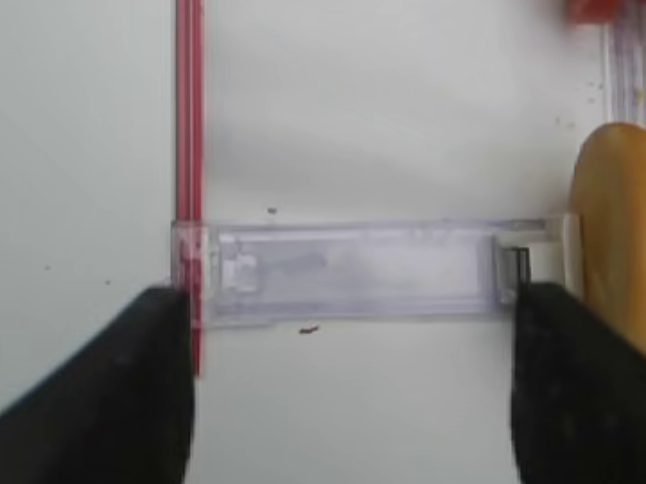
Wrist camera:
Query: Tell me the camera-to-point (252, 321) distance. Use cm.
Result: 33.1 cm
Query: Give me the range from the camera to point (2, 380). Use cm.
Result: 33.0 cm
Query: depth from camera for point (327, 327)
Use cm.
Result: 33.3 cm
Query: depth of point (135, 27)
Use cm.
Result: 32.7 cm
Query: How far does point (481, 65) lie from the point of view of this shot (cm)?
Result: 33.1 cm
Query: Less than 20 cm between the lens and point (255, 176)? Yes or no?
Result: no
